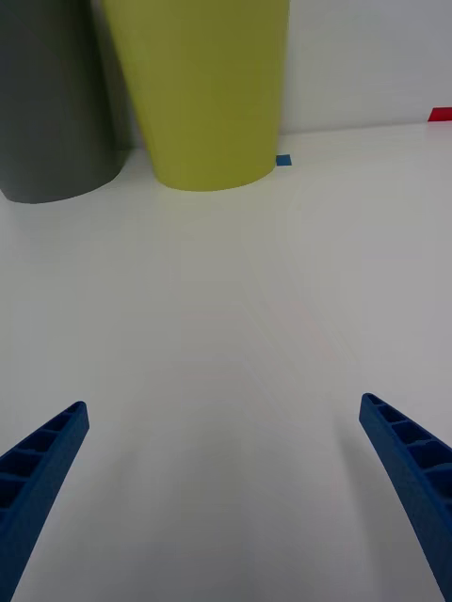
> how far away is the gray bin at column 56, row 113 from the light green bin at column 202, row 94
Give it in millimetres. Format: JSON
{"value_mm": 158}
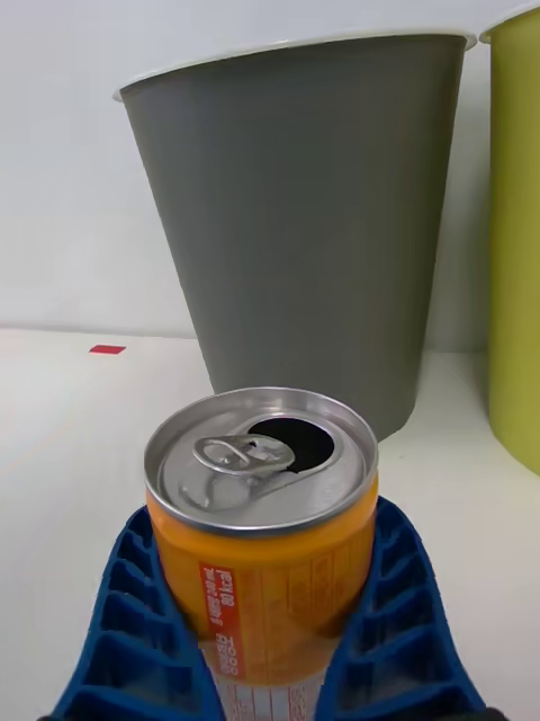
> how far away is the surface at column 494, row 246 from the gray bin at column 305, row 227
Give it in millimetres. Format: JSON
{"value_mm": 111}
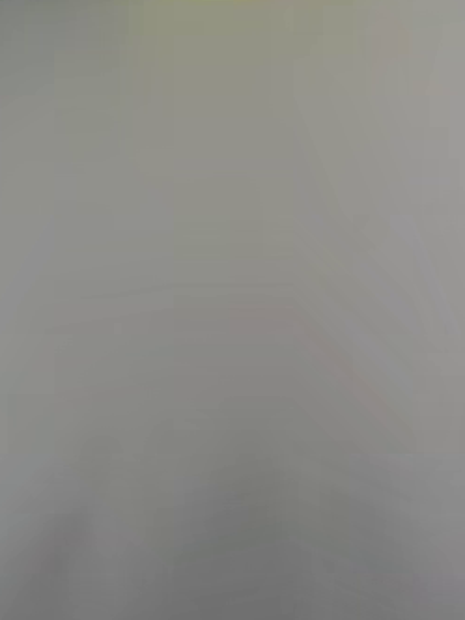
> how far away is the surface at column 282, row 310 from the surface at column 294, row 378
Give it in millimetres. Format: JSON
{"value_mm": 27}
